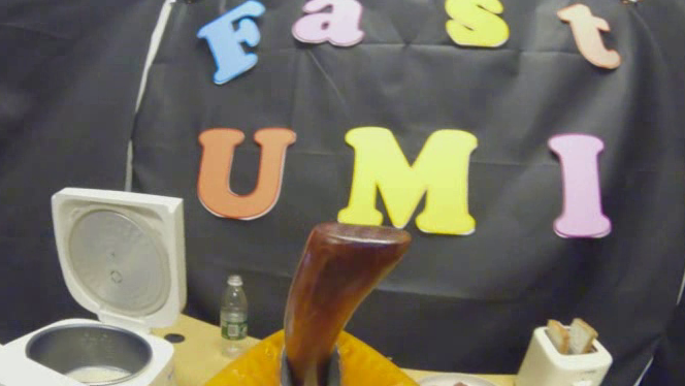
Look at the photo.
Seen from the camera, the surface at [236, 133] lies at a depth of 935 mm.
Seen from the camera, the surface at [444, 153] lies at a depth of 835 mm.
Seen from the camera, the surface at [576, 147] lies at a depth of 717 mm.
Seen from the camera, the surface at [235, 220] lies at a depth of 905 mm.
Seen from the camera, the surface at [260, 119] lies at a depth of 954 mm.
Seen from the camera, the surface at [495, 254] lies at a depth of 747 mm.
